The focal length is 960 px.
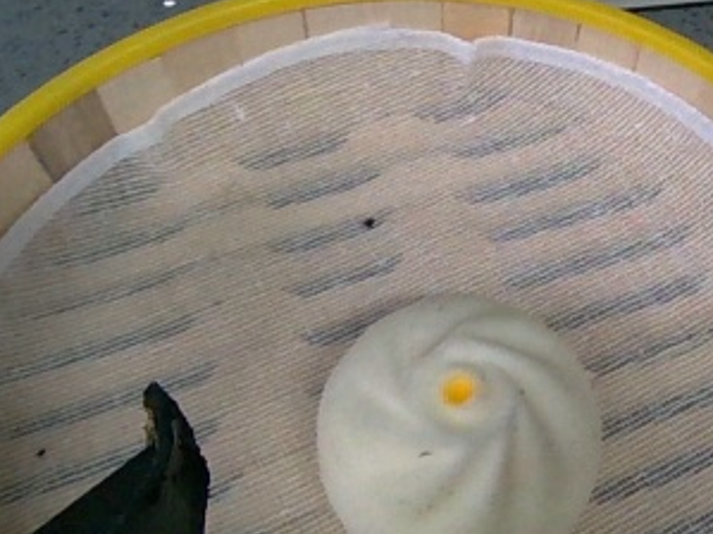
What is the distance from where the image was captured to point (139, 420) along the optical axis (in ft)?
0.700

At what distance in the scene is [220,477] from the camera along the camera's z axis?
0.206 m

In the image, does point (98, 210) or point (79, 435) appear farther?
point (98, 210)

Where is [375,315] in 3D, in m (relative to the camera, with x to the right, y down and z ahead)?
(0.005, 0.011, 0.224)

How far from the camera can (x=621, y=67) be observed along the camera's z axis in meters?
0.227

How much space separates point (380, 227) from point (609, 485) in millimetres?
84

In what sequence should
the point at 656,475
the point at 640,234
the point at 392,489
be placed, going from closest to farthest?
the point at 392,489, the point at 656,475, the point at 640,234

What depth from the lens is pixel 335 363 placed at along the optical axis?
0.718 ft

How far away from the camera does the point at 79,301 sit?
0.227 metres

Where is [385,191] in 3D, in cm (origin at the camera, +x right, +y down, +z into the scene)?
(0.8, -1.9, 24.2)

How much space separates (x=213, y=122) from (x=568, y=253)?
0.093 metres

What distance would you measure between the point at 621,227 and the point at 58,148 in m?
0.132

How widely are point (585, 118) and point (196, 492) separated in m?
0.167

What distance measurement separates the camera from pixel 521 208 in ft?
0.775

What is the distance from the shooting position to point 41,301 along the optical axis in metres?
0.224

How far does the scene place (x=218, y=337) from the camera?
0.734ft

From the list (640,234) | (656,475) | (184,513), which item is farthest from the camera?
(640,234)

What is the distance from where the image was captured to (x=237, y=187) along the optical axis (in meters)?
0.243

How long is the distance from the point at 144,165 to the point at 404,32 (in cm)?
7.1

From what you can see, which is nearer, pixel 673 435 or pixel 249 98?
pixel 673 435

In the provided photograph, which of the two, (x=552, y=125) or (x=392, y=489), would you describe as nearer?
(x=392, y=489)

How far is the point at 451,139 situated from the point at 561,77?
3.2 cm

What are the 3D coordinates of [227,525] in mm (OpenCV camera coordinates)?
(-26, 53, 200)
